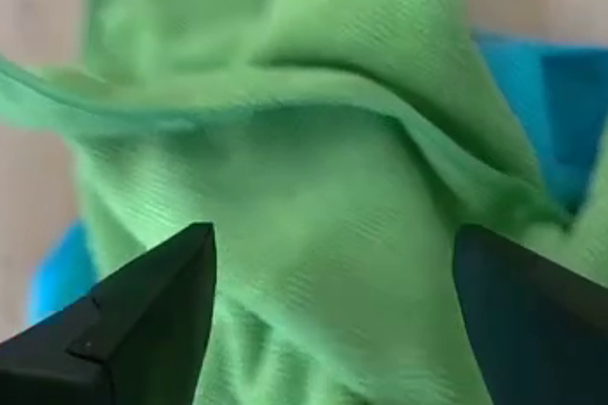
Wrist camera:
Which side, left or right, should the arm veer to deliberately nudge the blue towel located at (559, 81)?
Right.
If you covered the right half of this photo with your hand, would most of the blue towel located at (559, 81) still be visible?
No.
